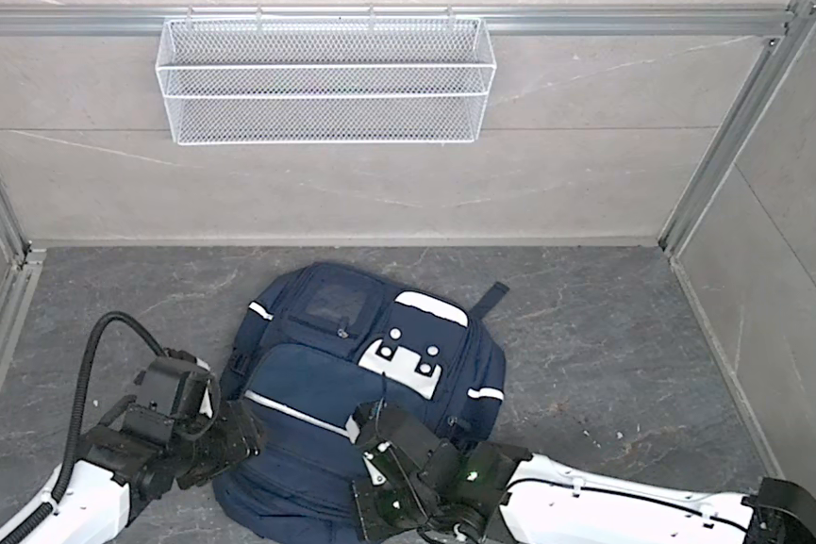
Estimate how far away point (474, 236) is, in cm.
127.1
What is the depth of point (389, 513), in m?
0.729
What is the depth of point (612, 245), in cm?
123.9
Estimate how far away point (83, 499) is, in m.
0.545
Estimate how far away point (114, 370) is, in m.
1.068
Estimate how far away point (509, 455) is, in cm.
61.5
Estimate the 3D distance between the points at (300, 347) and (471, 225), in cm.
45.8
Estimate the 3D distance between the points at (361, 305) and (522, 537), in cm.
52.2
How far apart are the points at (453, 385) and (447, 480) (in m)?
0.314
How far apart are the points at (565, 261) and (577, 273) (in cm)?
3.2
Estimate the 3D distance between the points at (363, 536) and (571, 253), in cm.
72.8
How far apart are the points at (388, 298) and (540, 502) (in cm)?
55.0
